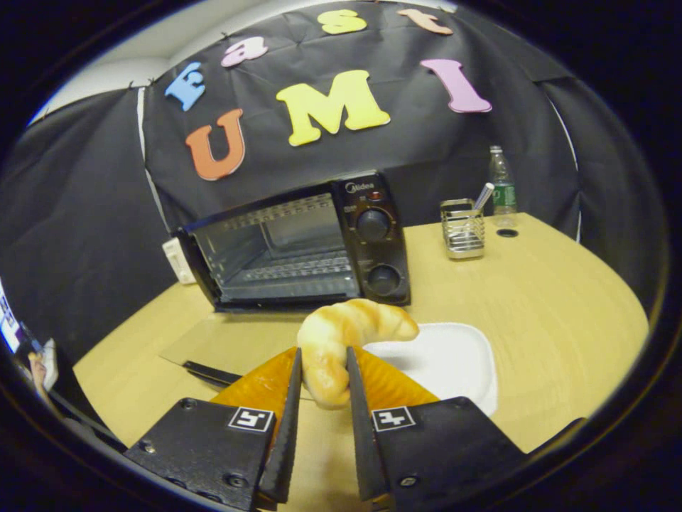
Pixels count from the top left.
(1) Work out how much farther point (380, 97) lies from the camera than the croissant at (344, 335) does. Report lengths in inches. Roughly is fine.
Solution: 18
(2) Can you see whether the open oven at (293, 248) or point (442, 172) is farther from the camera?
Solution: point (442, 172)
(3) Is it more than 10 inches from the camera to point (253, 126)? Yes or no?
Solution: Yes.
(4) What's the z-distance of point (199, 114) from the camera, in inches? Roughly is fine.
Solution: 27
